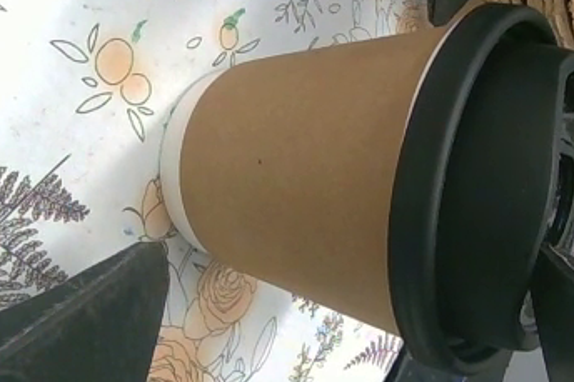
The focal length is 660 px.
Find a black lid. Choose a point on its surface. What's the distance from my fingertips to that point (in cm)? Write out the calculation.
Where the fingertips would meet: at (346, 260), depth ≈ 14.9 cm
Black lid: at (474, 204), depth ≈ 12.6 cm
Ahead = object depth − fingertip depth = 12.6 − 14.9 = -2.3 cm
Right of the fingertips ≈ 2.5 cm
Down from the fingertips ≈ -1.4 cm
Distance = √(ahead² + right² + down²) = √((-2.3)² + 2.5² + (-1.4)²) = 3.7 cm
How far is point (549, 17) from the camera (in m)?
0.261
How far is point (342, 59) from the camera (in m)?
0.156
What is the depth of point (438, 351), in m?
0.134
